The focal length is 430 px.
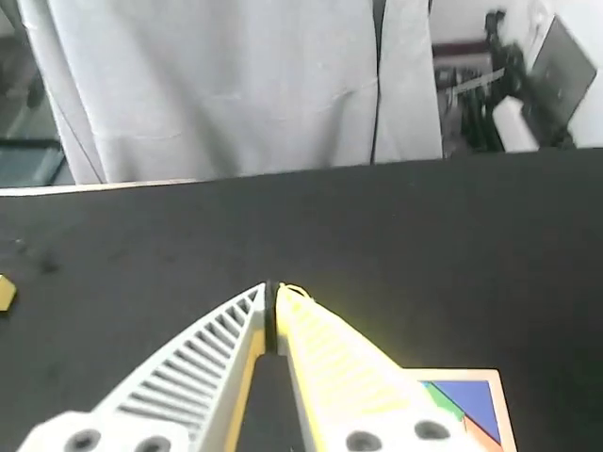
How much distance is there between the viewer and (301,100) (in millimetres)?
665

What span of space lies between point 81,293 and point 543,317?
481 mm

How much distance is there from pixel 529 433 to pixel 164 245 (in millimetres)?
409

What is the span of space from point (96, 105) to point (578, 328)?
0.66 metres

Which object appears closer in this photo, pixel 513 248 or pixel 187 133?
pixel 513 248

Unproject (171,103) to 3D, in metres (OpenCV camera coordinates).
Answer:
(-0.178, -0.176, 0.642)

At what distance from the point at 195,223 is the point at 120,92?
0.25 metres

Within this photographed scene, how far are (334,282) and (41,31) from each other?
520 mm

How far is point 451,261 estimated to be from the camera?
452 mm

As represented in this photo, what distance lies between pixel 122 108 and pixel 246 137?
191 millimetres

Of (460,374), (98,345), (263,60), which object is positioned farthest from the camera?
(263,60)

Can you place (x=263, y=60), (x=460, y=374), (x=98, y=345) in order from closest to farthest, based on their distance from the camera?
1. (x=460, y=374)
2. (x=98, y=345)
3. (x=263, y=60)

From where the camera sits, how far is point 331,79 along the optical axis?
65.0cm

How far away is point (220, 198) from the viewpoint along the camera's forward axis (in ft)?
1.80

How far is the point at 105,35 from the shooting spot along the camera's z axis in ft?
1.88

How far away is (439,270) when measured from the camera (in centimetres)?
44.8

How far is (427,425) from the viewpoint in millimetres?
75

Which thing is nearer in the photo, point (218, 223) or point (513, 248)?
point (513, 248)

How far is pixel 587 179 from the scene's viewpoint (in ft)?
1.62

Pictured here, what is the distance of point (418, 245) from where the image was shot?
0.47 meters

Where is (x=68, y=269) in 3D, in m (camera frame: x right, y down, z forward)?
(-0.263, 0.058, 0.507)

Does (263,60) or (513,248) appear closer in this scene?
(513,248)

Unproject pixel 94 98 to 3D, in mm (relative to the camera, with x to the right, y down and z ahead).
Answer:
(-287, -179, 628)
